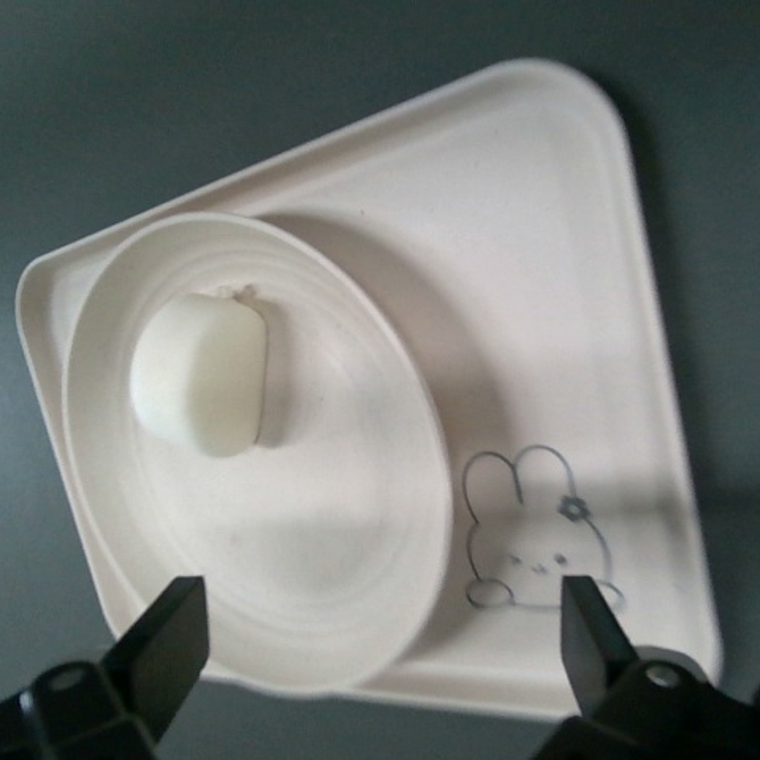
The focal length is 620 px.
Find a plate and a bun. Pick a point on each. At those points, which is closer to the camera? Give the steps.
Plate: at (300, 539), depth ≈ 27.5 cm
Bun: at (205, 377), depth ≈ 23.6 cm
Depths: 23.6 < 27.5
Closer: bun
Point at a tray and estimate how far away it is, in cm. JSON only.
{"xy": [535, 287], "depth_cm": 20.7}
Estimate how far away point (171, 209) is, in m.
0.272
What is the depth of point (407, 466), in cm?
24.3
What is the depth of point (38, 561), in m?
0.373
